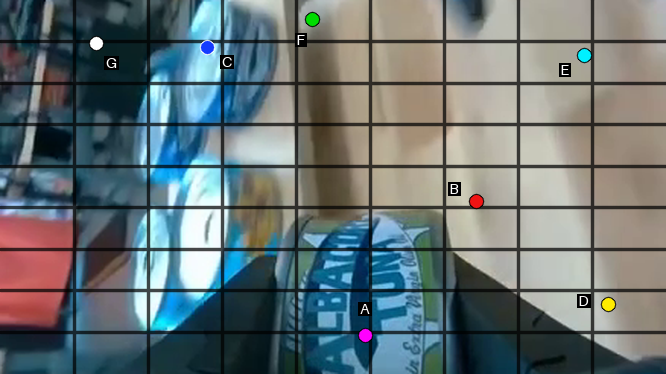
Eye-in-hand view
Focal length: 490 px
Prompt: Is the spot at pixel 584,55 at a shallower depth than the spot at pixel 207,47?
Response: Yes

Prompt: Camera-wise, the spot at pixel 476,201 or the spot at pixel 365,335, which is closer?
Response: The spot at pixel 365,335

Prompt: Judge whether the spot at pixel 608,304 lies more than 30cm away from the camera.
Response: No

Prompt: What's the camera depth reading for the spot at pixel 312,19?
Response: ~37.6cm

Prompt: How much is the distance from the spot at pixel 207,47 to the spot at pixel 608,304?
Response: ~26.9cm

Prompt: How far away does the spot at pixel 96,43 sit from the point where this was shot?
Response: ~306.9cm

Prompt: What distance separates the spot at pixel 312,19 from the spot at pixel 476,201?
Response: ~21.5cm

